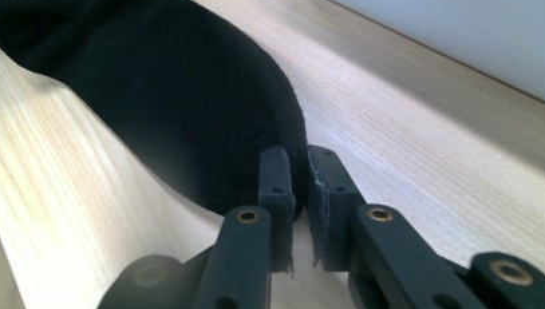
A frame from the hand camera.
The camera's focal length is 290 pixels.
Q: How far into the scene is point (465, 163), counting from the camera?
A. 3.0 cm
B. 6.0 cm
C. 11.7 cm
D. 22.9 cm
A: C. 11.7 cm
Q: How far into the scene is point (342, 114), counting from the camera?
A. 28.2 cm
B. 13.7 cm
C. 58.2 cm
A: B. 13.7 cm
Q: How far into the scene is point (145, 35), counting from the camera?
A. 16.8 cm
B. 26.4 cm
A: A. 16.8 cm
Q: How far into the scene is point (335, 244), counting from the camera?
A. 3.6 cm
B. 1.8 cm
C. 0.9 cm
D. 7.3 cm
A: D. 7.3 cm
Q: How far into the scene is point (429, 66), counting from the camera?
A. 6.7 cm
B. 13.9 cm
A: B. 13.9 cm
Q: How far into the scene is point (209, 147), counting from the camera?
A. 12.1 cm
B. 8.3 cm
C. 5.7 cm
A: A. 12.1 cm
